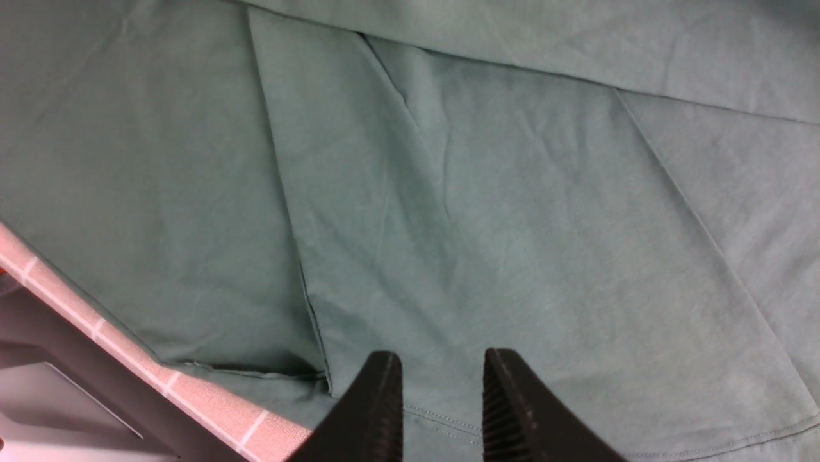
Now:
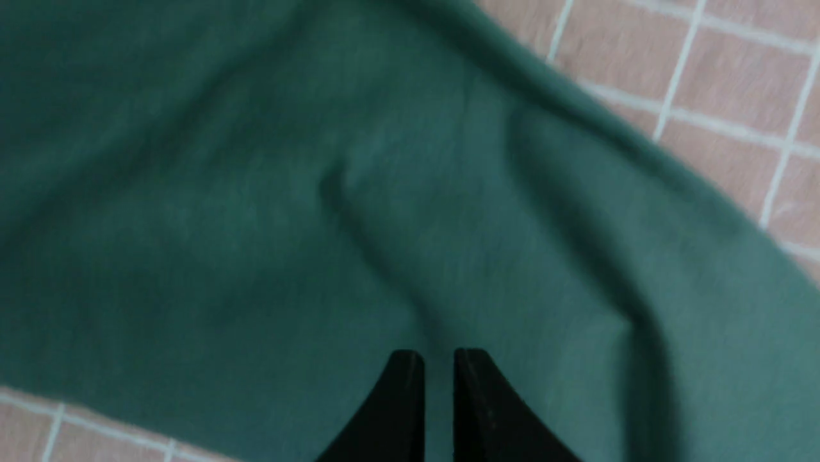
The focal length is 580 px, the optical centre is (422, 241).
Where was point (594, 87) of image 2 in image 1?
out of view
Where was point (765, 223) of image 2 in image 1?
out of view
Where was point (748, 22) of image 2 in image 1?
out of view
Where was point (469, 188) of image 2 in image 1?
out of view
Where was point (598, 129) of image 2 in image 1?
out of view
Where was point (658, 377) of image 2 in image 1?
out of view
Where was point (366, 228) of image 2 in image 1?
out of view
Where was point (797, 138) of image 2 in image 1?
out of view
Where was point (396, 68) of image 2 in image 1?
out of view
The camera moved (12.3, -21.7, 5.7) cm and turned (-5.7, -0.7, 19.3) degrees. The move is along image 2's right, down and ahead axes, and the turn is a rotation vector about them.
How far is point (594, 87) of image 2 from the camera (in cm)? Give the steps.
Match in image 1: out of view, so can't triangulate
Depth ≈ 22.2 cm
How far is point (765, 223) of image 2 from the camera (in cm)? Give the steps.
Match in image 1: out of view, so can't triangulate
Depth ≈ 22.3 cm
